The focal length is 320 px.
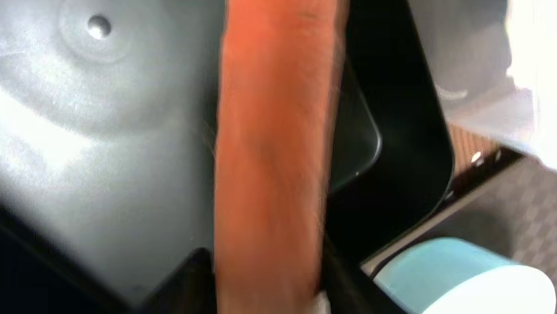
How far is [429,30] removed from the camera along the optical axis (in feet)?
0.516

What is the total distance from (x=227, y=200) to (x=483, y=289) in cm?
16.8

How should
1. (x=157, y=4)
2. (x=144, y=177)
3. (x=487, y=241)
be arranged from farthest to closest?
(x=487, y=241) > (x=144, y=177) > (x=157, y=4)

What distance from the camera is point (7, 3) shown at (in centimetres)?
10.3

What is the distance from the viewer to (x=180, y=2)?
0.389 feet

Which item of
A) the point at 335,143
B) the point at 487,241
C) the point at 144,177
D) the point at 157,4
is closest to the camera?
the point at 157,4

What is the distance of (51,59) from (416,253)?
207 millimetres

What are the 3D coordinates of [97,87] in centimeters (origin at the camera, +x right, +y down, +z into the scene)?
(-7.1, -2.7, 12.1)

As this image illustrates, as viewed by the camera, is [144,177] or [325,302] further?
[144,177]

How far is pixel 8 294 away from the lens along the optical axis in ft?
0.420

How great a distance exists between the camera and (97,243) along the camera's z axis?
0.472 ft

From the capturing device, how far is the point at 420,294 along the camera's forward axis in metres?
0.169

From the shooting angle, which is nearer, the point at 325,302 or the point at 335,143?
the point at 325,302

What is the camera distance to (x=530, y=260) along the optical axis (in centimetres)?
25.8

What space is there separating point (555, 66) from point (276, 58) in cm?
14.7

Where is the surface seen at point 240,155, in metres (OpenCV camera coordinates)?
(-0.009, 0.000, 0.073)

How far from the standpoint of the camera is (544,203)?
236 mm

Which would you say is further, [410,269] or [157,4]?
[410,269]

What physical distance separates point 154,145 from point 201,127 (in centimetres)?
2.2

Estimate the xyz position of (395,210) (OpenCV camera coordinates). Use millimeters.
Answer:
(55, 25, 152)

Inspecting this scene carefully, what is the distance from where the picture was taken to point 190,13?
4.77 inches

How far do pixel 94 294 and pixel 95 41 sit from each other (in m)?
0.119

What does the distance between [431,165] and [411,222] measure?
0.029 meters
